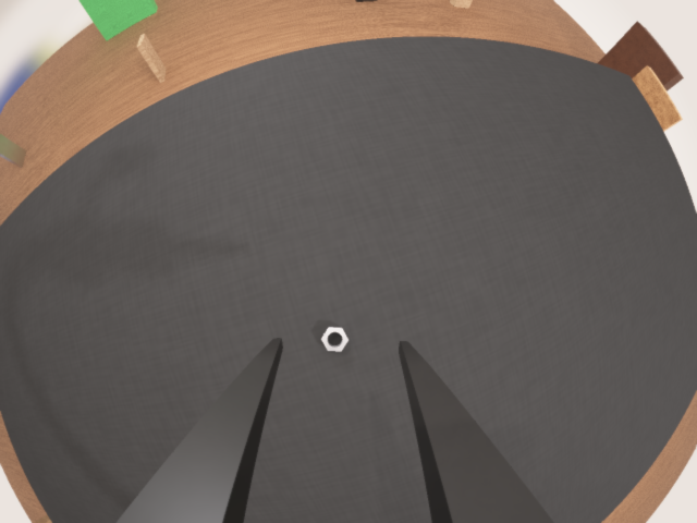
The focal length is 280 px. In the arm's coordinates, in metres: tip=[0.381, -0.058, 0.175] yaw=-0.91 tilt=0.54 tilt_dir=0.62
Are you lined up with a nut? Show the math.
Nut: at (334, 347)
Spot straight below the gripper: (337, 328)
Gap right in the image ≈ -0.002 m
Gap up in the image ≈ -0.016 m
Image right, in the arm's axes = (cos(yaw), sin(yaw)) = (cos(-0.91), sin(-0.91)) = (0.614, -0.790)
Image up, in the arm's axes = (-sin(yaw), cos(yaw)) = (0.790, 0.614)
Move = gap right × image right + gap up × image up = -0.002 × (0.614, -0.790) + (-0.016) × (0.790, 0.614) = (-0.014, -0.008) m
Goal = tip + move = (0.381, -0.058) + (-0.014, -0.008) = (0.367, -0.066) m
Length of the move = √((-0.014)² + (-0.008)²) = 0.016 m
Lined up (within 0.02 m)? 0.016 < 0.02, so yes
